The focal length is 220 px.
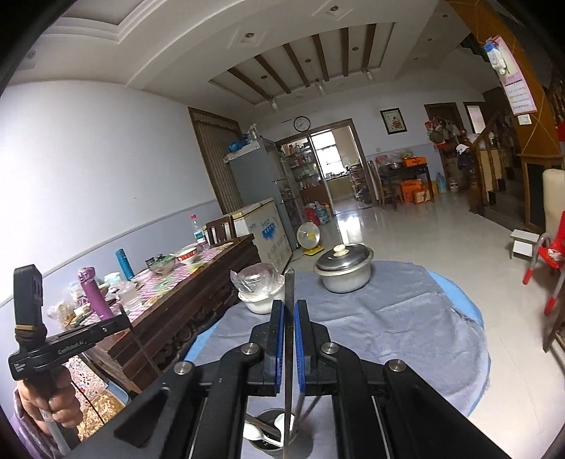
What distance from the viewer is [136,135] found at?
1544mm

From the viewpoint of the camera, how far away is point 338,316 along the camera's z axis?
0.610 m

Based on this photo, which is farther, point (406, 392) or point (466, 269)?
point (466, 269)

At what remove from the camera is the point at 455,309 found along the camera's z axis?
1.367 ft

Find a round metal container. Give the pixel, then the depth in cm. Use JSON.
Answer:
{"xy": [272, 427], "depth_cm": 25.8}

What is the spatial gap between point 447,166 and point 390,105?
1864 millimetres

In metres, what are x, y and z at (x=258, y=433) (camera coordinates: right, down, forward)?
(-0.041, 0.267, 0.228)

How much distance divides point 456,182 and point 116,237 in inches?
218.75

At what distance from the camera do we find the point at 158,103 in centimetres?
181.8

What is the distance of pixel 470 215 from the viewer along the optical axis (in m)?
2.212

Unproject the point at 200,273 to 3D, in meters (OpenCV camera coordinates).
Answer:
(-0.336, 0.093, 0.800)

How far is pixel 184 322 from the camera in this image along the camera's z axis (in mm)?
671

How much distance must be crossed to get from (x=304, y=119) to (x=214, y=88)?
2.415 m

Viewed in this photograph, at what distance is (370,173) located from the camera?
4301 mm

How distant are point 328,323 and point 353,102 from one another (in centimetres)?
486.5

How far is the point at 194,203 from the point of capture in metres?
2.294

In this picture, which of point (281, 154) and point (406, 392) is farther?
point (281, 154)

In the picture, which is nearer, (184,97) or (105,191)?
(105,191)
